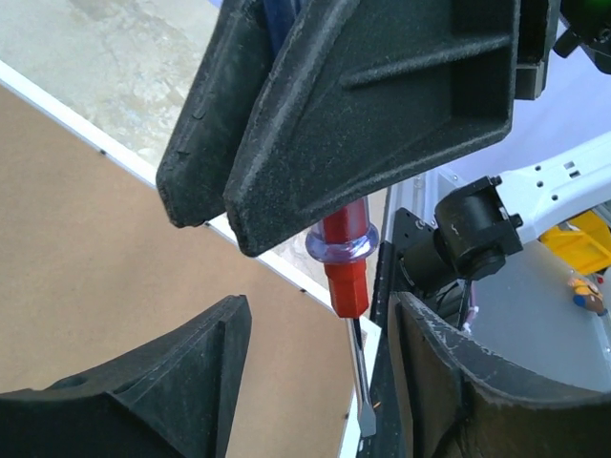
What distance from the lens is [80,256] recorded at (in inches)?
11.62

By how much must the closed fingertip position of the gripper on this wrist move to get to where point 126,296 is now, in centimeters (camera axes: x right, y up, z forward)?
(-13.0, -2.1, 15.0)

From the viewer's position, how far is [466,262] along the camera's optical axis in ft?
1.33

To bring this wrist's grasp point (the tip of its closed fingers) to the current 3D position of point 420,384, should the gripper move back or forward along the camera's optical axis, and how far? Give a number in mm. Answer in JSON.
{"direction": "back", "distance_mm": 50}

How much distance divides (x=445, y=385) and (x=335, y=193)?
0.04 m

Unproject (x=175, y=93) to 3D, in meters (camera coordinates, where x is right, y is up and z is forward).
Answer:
(-0.135, 0.142, 0.443)

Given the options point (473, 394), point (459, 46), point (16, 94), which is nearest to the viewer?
point (473, 394)

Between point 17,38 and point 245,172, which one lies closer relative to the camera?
point 245,172

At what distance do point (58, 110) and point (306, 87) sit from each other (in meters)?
0.35

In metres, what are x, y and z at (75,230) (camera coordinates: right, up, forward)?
(-0.161, -0.001, 0.303)

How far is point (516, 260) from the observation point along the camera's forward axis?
678 mm

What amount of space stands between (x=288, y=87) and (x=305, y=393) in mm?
304

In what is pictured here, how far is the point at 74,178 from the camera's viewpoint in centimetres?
32.3

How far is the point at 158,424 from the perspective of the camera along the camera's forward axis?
0.07 meters

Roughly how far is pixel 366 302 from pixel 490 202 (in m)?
0.32

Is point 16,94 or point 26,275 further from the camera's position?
point 16,94

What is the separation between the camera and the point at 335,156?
83 mm

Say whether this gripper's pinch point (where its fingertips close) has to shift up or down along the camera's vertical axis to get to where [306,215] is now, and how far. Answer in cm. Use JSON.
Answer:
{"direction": "up", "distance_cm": 2.9}

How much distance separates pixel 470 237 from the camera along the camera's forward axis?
38.9cm

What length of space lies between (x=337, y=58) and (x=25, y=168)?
0.31 m

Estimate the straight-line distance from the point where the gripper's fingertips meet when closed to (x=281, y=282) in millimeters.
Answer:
233

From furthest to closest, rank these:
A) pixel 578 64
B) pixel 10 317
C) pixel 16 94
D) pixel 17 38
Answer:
pixel 578 64, pixel 17 38, pixel 16 94, pixel 10 317

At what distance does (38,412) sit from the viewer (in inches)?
1.80

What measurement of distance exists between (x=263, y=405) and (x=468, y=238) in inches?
9.55

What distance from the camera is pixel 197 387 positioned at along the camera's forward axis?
9.3 cm

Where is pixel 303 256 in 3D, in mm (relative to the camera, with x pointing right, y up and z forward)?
(-1, -28, 418)

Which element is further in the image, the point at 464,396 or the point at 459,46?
the point at 459,46
